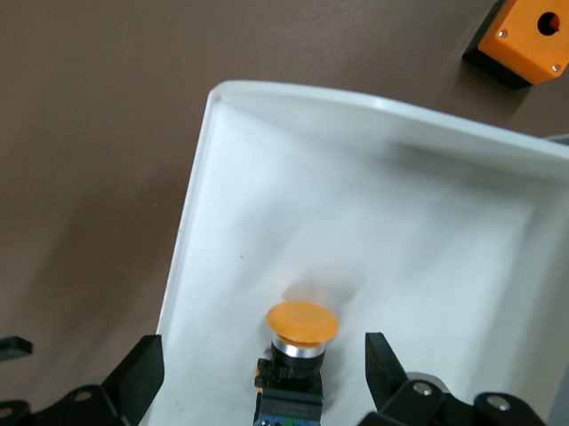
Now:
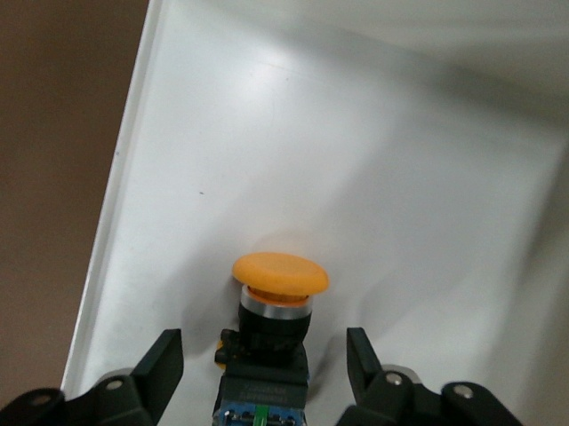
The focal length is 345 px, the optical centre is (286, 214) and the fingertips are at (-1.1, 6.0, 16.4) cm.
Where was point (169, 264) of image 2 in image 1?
[217, 310]
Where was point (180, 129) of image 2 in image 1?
[226, 210]
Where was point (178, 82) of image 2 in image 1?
[223, 175]
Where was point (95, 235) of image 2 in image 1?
[163, 288]
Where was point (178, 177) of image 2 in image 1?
[224, 246]
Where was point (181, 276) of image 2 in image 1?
[227, 318]
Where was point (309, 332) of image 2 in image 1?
[324, 361]
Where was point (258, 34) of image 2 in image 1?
[283, 136]
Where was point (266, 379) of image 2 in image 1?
[291, 399]
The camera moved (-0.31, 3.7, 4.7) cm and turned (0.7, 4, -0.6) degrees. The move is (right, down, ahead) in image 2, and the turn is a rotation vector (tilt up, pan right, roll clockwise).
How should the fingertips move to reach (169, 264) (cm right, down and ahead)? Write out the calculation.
Same point in image 1: (217, 310)
Lens distortion: small
Corrected for the turn = (217, 310) rotated by (-0.7, -4, 0.6) degrees = (190, 315)
Shift in y = 315 - 264 = 51 px
Pixels from centre = 315 - 214 = 101 px
Depth = (focal length · move down - pixels from centre · move ahead) / shift = (345 · 3.7 - 101 · 4.7) / 51 = (1276.5 - 474.7) / 51 = 801.8 / 51 = 15.7 cm
Right of the camera = (x - centre x) · depth / focal length = (169 - 286) · 15.7 / 345 = -5.3 cm
Down from the camera = (y - centre y) · depth / focal length = (264 - 214) · 15.7 / 345 = 2.3 cm
From the fingertips = (right, down, depth) - fingertips = (-5.3, 2.3, 15.7) - (-1.1, 6.0, 16.4) = (-4.2, -3.7, -0.7) cm
Between the fingers? no
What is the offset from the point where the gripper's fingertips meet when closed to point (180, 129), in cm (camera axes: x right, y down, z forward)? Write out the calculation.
Same point in image 1: (226, 210)
Lens distortion: small
Corrected for the turn = (226, 210) rotated by (-0.7, -4, 0.6) degrees = (201, 213)
Shift in y = 213 - 129 = 84 px
Pixels from centre = 213 - 214 = -1 px
Depth = (focal length · move down - pixels from centre · move ahead) / shift = (345 · 3.7 - (-1) · 4.7) / 84 = (1276.5 - (-4.7)) / 84 = 1281.2 / 84 = 15.3 cm
Right of the camera = (x - centre x) · depth / focal length = (180 - 286) · 15.3 / 345 = -4.7 cm
Down from the camera = (y - centre y) · depth / focal length = (129 - 214) · 15.3 / 345 = -3.8 cm
From the fingertips = (right, down, depth) - fingertips = (-4.7, -3.8, 15.3) - (-1.1, 6.0, 16.4) = (-3.6, -9.8, -1.1) cm
Between the fingers? no
